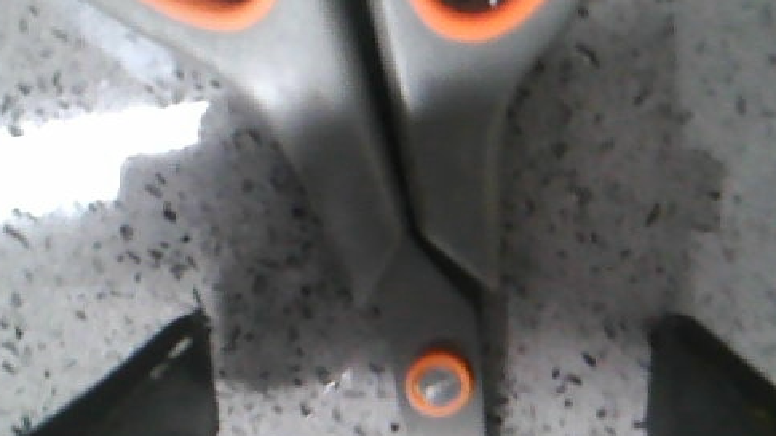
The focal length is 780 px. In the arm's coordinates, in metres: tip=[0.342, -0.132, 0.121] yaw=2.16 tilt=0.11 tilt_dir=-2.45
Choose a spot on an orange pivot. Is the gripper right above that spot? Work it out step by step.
Orange pivot: pixel (439, 382)
Spot straight below the gripper: (446, 354)
Offset right in the image ~ -0.002 m
Offset up in the image ~ -0.005 m
Image right, in the arm's axes = (cos(yaw), sin(yaw)) = (cos(2.16), sin(2.16)) = (-0.556, 0.831)
Image up, in the arm's axes = (-sin(yaw), cos(yaw)) = (-0.831, -0.556)
Move = offset right * image right + offset up * image up = -0.002 * (-0.556, 0.831) + (-0.005) * (-0.831, -0.556) = (0.005, 0.001) m
Goal = tip + move = (0.342, -0.132) + (0.005, 0.001) = (0.347, -0.131) m
Distance to move = sqrt(0.005**2 + 0.001**2) = 0.005 m
Lined up (within 0.02 m)? 0.005 < 0.02, so yes
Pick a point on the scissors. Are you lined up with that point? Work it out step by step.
Scissors: pixel (390, 112)
Spot straight below the gripper: (446, 354)
Offset right in the image ~ -0.008 m
Offset up in the image ~ 0.039 m
Image right, in the arm's axes = (cos(yaw), sin(yaw)) = (cos(2.16), sin(2.16)) = (-0.556, 0.831)
Image up, in the arm's axes = (-sin(yaw), cos(yaw)) = (-0.831, -0.556)
Move = offset right * image right + offset up * image up = -0.008 * (-0.556, 0.831) + 0.039 * (-0.831, -0.556) = (-0.028, -0.028) m
Goal = tip + move = (0.342, -0.132) + (-0.028, -0.028) = (0.314, -0.160) m
Distance to move = sqrt((-0.028)**2 + (-0.028)**2) = 0.040 m
Lined up (within 0.02 m)? 0.040 >= 0.02, so no
